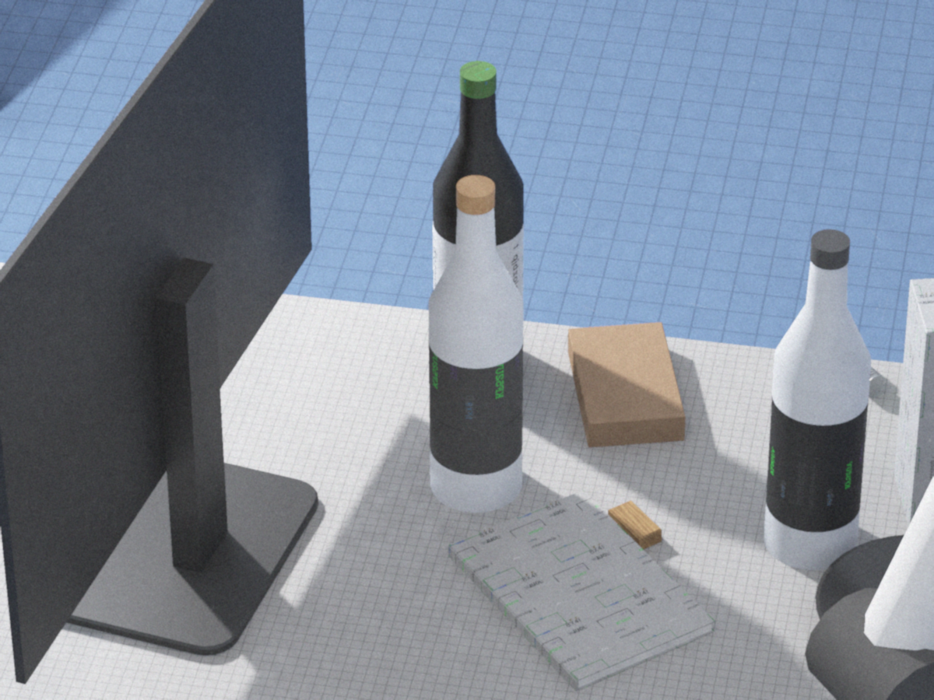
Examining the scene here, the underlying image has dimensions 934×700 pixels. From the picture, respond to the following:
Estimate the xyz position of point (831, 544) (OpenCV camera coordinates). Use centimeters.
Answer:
(29.2, 15.6, 313.8)

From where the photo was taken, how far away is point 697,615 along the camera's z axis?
3.091m

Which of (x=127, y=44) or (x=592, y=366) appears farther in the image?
(x=127, y=44)

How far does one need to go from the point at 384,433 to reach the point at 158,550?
0.241 m

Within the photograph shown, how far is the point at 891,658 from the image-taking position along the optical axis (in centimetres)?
278.7

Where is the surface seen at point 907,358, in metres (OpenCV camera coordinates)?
(0.355, 0.007, 3.152)

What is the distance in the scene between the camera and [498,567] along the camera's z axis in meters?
3.138

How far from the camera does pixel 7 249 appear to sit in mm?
4790

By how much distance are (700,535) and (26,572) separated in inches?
24.11

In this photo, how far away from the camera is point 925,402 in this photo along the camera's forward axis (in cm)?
311.0

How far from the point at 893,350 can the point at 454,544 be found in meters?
1.560

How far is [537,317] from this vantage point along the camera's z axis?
15.345 ft

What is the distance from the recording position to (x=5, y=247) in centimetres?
479.2

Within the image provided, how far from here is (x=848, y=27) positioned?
517.5 centimetres

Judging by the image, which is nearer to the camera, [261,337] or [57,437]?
[57,437]

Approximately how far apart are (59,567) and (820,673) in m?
0.568

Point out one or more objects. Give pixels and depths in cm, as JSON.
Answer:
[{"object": "box", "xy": [626, 385], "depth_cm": 329.9}, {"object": "book", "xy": [581, 589], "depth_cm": 311.6}]

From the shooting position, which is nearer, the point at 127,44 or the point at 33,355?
the point at 33,355
